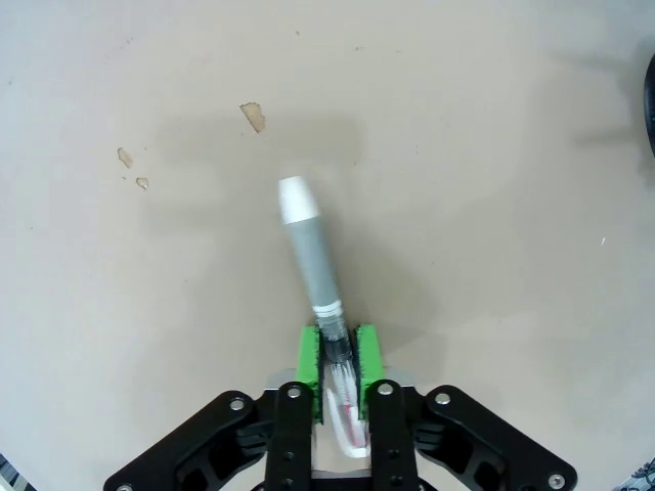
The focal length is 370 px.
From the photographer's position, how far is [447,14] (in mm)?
117

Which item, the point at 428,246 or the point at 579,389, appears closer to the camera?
the point at 428,246

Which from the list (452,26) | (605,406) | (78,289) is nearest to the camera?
(452,26)

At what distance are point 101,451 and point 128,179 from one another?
0.174 metres

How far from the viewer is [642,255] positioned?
14.5 cm

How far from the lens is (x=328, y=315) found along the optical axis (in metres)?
0.141

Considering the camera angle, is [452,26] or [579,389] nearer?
[452,26]

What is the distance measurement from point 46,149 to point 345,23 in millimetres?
140

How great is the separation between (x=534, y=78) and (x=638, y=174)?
0.252 ft

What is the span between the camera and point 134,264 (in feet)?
0.474

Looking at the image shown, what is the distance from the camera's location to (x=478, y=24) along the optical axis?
0.118 m

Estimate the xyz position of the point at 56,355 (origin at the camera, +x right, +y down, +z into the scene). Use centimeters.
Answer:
(-14.8, 5.7, 15.9)

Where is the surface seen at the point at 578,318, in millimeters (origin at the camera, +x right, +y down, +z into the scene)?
(126, 34, 154)

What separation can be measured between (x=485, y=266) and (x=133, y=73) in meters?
0.165

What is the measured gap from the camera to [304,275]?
14.0 cm

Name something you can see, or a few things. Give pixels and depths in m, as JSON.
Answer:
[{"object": "pen", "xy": [309, 251], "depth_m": 0.136}]

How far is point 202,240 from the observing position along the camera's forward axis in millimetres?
142

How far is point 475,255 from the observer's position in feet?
0.473
